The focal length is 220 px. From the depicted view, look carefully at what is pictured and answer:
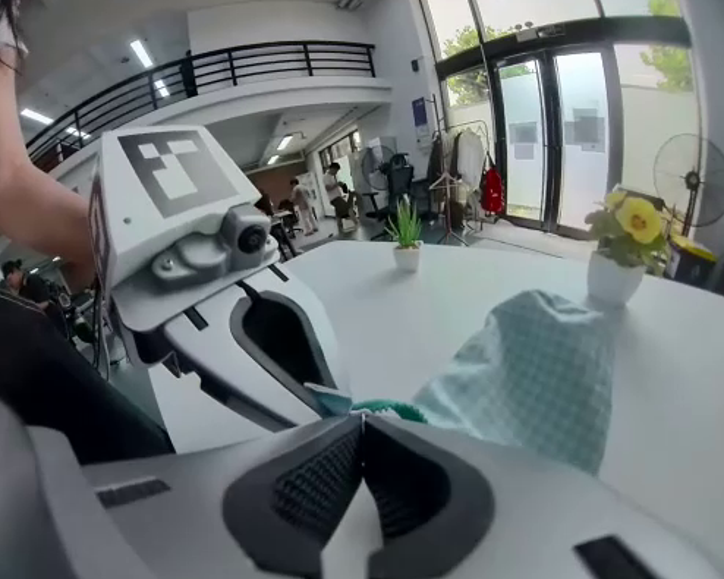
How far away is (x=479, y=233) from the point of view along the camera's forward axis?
284.4 centimetres

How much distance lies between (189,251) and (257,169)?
6087 mm

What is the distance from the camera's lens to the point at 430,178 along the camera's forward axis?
127.06 inches

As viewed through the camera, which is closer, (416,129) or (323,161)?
(416,129)

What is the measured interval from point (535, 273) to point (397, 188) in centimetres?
268.5

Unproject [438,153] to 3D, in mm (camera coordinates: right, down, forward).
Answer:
(1142, -2062, 2961)

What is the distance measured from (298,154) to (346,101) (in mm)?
2286

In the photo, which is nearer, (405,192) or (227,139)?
(405,192)

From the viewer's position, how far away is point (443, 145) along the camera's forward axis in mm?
2872

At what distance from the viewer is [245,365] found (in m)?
0.09

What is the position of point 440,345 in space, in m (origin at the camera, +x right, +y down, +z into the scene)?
(0.088, 0.062, 0.234)

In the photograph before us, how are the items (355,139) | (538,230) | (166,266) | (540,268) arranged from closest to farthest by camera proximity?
(166,266) < (540,268) < (538,230) < (355,139)

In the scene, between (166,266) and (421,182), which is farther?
(421,182)

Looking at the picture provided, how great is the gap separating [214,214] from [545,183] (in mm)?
3580

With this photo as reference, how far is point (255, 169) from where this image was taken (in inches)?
189.17

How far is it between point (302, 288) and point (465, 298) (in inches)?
9.81

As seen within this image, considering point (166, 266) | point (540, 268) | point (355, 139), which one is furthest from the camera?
point (355, 139)

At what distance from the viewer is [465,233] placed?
9.685ft

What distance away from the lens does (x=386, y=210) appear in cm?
296.2

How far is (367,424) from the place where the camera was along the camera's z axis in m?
0.10

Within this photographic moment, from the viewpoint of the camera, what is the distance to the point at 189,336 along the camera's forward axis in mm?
84

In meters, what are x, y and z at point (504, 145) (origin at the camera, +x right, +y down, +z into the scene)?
(2.014, -2.084, 2.540)

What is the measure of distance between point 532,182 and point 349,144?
392.6cm
